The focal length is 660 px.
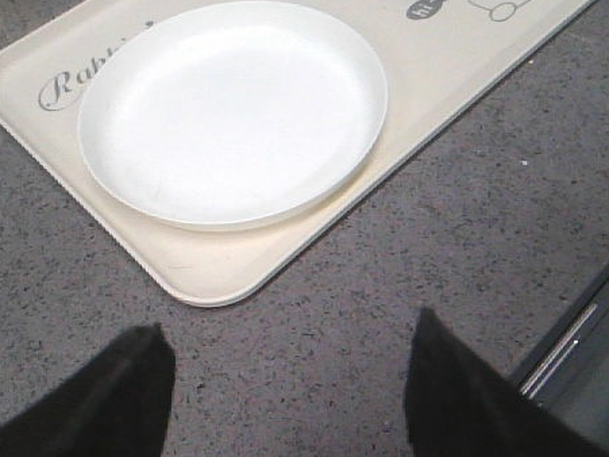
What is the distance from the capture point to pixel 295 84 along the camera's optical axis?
41.6cm

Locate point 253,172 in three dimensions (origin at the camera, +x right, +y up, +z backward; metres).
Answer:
(-0.029, 0.032, -0.378)

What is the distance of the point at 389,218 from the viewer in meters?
0.358

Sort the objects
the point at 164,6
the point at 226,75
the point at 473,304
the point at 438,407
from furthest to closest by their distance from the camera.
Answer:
the point at 164,6 → the point at 226,75 → the point at 473,304 → the point at 438,407

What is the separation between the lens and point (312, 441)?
293 mm

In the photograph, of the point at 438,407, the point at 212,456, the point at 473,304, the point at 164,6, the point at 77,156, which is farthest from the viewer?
the point at 164,6

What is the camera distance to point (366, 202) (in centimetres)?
36.5

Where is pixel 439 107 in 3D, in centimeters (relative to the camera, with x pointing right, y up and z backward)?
(8.1, 7.2, -39.7)

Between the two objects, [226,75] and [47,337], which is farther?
[226,75]

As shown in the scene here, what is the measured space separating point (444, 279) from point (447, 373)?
23.5 centimetres

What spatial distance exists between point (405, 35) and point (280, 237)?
0.175m

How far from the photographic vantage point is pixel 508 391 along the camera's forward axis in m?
0.093

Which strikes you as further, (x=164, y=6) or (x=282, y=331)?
(x=164, y=6)

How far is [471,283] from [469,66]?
0.504 ft

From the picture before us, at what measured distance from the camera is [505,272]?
0.333 m

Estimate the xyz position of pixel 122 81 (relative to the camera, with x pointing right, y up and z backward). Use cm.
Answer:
(-11.7, 9.4, -42.2)

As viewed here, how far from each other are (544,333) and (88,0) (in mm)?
378

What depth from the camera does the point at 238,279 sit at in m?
0.340

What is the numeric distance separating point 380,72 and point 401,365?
17.9 cm

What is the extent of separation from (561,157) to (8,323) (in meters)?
0.308

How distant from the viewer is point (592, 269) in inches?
12.98

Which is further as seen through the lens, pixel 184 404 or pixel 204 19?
pixel 204 19

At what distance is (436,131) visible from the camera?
383 mm
